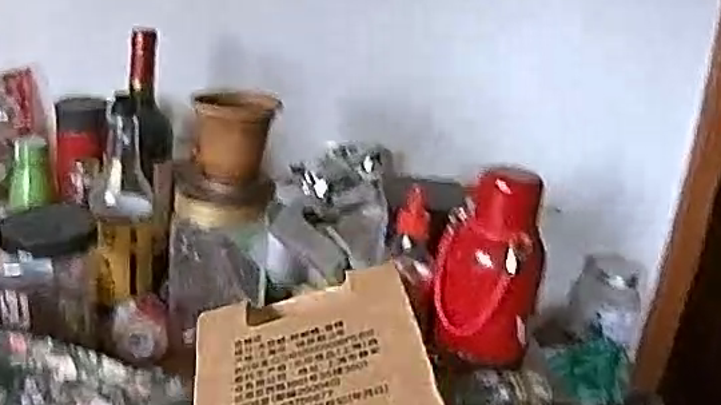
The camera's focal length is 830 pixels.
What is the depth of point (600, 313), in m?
1.130
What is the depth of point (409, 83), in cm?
100.1
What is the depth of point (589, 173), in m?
1.116
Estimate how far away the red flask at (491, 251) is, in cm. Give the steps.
Real span ≈ 18.5 cm
Endpoints: (473, 362), (505, 167)
Span in pixels = √((505 - 473)² + (362 - 167)²) = 198 px
Depth = focal length · real span / span in pixels = 830 · 18.5 / 198 = 77.6 cm
